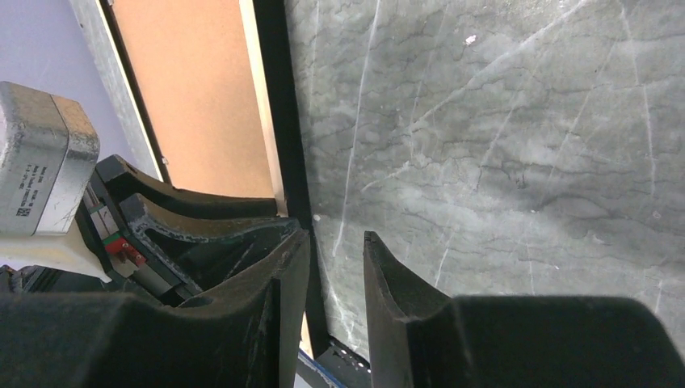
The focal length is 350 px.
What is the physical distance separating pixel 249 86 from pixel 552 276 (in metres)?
0.221

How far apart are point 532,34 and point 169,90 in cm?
36.3

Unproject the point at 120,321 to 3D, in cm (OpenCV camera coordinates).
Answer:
(-2.2, 1.2, 3.3)

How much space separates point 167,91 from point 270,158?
0.214 meters

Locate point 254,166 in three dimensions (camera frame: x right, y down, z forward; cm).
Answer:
(-8.0, -2.1, 29.4)

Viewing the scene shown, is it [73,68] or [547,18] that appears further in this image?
[73,68]

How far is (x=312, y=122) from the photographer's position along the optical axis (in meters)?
0.228

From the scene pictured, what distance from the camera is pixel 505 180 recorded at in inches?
5.79

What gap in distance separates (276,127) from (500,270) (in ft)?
0.513

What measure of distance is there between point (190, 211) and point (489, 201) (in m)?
0.167

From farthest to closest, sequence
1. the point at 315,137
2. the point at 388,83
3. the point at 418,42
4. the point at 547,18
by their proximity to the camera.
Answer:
the point at 315,137
the point at 388,83
the point at 418,42
the point at 547,18

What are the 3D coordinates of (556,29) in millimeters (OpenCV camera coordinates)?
(68, -53, 114)

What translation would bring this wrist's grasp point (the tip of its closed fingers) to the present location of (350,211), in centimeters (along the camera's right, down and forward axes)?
(0.7, -0.6, 8.6)

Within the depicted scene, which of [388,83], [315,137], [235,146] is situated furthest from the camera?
[235,146]

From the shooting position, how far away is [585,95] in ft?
0.377

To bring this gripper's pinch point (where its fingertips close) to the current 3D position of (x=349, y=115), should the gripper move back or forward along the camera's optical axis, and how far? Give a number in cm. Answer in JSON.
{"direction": "forward", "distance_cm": 5.1}

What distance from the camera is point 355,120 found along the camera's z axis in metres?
0.198

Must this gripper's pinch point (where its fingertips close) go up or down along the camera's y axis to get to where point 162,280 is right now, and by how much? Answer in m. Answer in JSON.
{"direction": "down", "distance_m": 0.026}

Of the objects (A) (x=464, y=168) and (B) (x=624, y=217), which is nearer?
(B) (x=624, y=217)

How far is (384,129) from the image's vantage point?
185 mm

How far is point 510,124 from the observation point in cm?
13.6

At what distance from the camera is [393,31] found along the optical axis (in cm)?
15.8

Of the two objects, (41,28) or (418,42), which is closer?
(418,42)

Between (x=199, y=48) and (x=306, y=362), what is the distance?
34.2cm

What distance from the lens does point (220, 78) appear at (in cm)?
28.0

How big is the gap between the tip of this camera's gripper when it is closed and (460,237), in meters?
0.067

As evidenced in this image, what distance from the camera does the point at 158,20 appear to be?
327mm
